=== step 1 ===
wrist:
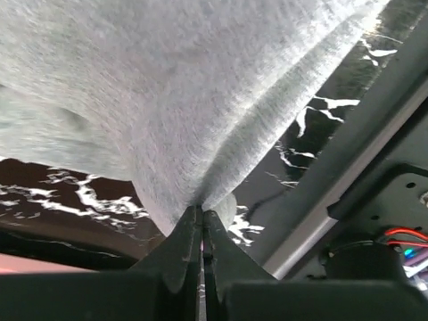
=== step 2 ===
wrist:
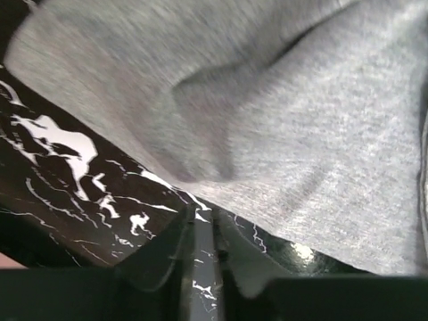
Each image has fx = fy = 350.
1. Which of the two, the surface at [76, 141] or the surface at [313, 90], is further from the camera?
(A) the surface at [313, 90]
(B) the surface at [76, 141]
(B) the surface at [76, 141]
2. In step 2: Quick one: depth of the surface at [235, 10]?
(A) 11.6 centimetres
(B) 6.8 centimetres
(A) 11.6 centimetres
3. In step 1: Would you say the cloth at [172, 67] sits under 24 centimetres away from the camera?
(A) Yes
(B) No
(A) Yes
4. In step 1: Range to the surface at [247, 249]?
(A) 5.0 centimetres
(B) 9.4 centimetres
(B) 9.4 centimetres
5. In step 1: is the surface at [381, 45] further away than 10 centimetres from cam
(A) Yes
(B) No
(A) Yes
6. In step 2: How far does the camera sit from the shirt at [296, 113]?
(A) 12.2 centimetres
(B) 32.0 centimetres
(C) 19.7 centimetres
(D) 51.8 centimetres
(A) 12.2 centimetres
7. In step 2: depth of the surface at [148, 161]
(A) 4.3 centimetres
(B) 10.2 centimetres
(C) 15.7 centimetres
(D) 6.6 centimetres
(C) 15.7 centimetres
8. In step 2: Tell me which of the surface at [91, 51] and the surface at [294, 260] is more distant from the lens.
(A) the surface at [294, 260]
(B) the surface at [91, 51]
(B) the surface at [91, 51]
